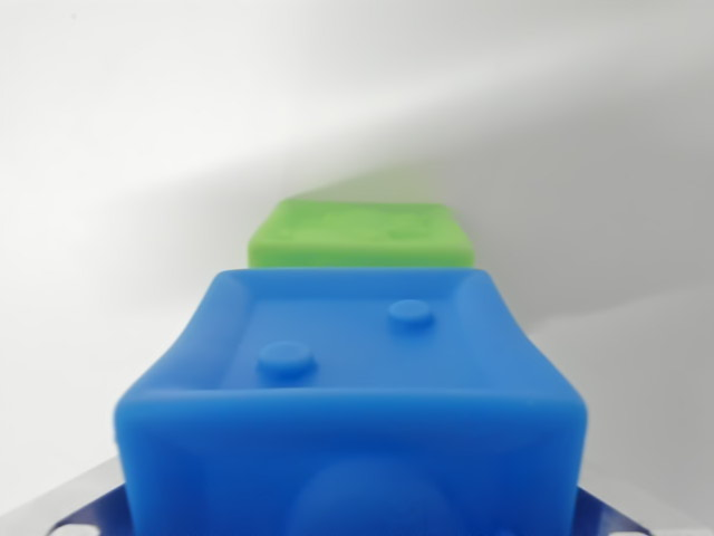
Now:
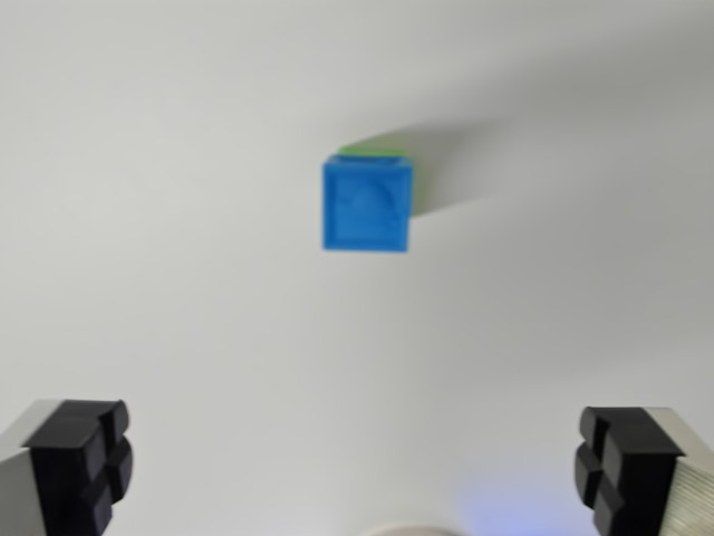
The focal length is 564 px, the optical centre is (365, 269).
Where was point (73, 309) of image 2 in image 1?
out of view
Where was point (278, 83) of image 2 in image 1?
[117, 42]
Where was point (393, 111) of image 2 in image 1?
[411, 110]
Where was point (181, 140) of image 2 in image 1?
out of view
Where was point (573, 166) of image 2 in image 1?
out of view
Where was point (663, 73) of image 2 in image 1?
out of view
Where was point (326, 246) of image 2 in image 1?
out of view
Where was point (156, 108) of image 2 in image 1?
out of view
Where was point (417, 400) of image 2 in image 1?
out of view
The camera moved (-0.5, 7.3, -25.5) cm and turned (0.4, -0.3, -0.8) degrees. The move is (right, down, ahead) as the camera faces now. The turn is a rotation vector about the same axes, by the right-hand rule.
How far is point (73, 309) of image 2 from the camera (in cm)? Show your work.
Match in image 1: out of view, so can't triangulate
Estimated depth ≈ 47.5 cm
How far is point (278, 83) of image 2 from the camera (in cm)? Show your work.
Match in image 1: (117, 42)
Lens distortion: small
With the camera's turn undone = (117, 42) rotated by (-0.4, 0.3, 0.8) degrees = (124, 44)
Parallax in x = 124 - 278 = -154 px
Pixels from centre = 124 - 365 = -241 px
Depth = (focal length * move right - pixels from centre * move ahead) / parallax = (564 * (-0.5) - (-241) * (-25.5)) / (-154) = (-282 - 6145.5) / (-154) = -6427.5 / (-154) = 41.7 cm
